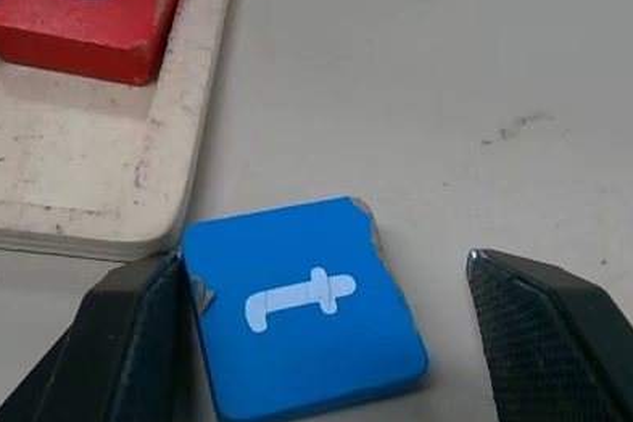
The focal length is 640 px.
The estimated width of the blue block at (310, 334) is 3cm.
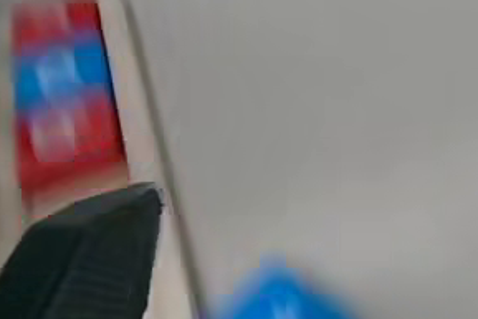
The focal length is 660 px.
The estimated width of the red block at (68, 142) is 3cm.
